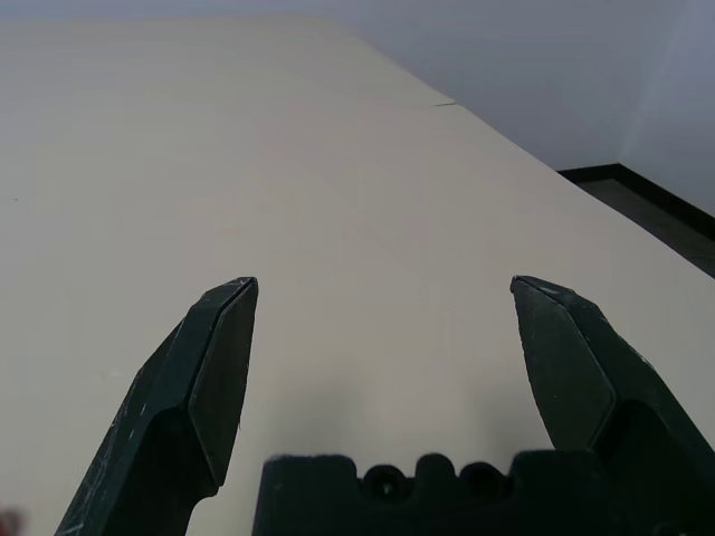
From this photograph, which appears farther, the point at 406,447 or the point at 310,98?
the point at 310,98

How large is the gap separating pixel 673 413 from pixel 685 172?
162.0 centimetres

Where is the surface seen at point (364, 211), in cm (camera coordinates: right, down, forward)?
(1.0, -3.8, 30.1)

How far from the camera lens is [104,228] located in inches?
10.76

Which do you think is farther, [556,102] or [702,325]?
[556,102]

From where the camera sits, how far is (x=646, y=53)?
1232 mm

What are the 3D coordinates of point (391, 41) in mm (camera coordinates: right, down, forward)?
(95, -516, 1002)

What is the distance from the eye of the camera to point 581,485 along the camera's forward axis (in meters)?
0.06

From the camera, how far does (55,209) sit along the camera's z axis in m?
0.29

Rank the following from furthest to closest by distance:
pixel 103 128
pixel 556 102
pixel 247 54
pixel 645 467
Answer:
pixel 556 102 → pixel 247 54 → pixel 103 128 → pixel 645 467

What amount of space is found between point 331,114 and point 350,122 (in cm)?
2.8

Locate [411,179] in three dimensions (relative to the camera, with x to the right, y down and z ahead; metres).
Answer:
(0.048, -0.068, 0.341)

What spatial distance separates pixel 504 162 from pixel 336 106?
19.3cm

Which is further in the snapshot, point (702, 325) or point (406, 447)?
point (702, 325)

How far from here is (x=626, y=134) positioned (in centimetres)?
141.2

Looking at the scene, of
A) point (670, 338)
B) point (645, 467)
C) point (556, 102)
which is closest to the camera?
point (645, 467)

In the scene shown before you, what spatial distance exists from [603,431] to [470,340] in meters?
0.13

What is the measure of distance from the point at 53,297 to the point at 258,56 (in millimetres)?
512

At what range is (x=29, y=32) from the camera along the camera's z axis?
68.7cm

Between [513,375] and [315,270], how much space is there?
116mm

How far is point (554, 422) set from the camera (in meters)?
0.09

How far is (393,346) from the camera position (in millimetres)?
205

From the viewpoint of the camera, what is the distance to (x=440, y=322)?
0.717ft
